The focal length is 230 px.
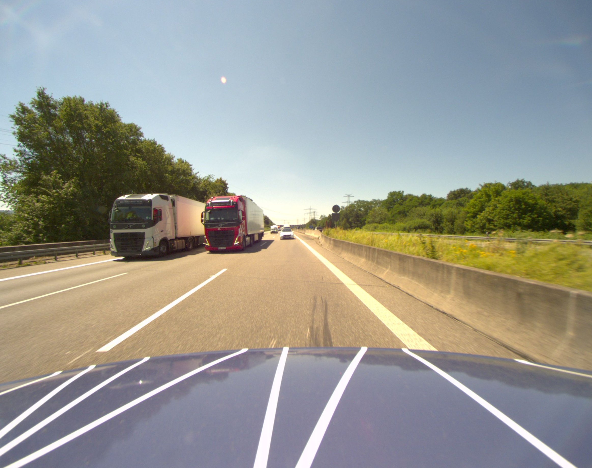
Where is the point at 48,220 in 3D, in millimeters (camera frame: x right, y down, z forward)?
(-19538, -1084, 17269)

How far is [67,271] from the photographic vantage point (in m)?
9.84

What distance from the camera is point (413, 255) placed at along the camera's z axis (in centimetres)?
639

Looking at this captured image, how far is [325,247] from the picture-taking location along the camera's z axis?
663 inches

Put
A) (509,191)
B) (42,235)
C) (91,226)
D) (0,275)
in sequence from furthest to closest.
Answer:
1. (509,191)
2. (91,226)
3. (42,235)
4. (0,275)

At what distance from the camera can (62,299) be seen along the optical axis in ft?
18.8

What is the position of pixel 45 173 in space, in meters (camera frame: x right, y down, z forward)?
(-24.38, -5.87, 21.28)

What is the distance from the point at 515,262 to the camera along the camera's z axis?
4696 mm

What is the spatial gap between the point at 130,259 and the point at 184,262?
456 cm

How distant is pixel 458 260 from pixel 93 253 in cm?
2049

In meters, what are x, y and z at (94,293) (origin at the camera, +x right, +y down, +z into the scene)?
(-5.62, 1.66, 6.19)

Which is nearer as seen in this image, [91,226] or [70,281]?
[70,281]

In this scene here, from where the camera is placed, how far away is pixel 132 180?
23617 mm

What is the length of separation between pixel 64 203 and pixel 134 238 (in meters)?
12.3

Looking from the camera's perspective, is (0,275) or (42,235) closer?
(0,275)

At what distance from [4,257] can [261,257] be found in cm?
1187

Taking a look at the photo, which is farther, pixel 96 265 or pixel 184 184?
pixel 184 184

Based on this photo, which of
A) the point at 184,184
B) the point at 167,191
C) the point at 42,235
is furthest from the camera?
the point at 184,184

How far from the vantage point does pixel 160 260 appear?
13.1 m

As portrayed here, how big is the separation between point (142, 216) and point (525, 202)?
54.6m

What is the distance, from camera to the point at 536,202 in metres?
40.0

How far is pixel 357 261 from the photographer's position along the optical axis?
902 centimetres

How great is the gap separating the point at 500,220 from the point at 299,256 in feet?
150
